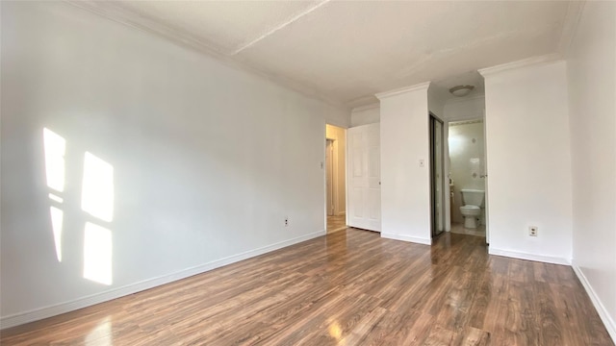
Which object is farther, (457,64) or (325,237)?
(325,237)

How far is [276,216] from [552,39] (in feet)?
12.3

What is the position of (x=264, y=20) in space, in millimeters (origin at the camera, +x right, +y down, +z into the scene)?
(-398, -1385, 2375)

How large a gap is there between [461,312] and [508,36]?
2.68m

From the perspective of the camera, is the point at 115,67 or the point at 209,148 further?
the point at 209,148

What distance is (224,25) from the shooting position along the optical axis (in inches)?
96.4

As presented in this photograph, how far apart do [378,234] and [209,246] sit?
2887mm

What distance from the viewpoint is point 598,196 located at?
1.96 m

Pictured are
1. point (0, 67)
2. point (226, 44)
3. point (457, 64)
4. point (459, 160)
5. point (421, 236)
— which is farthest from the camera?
point (459, 160)

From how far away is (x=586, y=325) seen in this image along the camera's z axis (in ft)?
5.88

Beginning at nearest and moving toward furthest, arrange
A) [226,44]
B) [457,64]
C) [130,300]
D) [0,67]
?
1. [0,67]
2. [130,300]
3. [226,44]
4. [457,64]

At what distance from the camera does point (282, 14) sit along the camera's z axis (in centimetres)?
229

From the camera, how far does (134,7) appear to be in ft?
7.15

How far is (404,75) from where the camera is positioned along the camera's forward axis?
11.9 ft

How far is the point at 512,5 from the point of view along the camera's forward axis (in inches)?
85.4

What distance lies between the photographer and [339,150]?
22.3ft

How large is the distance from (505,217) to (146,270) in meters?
4.16

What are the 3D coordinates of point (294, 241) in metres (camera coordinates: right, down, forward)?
(-0.21, 1.06, 4.01)

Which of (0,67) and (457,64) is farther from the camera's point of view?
(457,64)

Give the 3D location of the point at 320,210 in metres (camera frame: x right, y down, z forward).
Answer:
(0.21, 0.66, 4.54)

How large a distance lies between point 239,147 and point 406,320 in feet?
8.23

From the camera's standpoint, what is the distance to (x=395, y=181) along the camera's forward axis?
4316mm

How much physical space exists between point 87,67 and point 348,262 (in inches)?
124
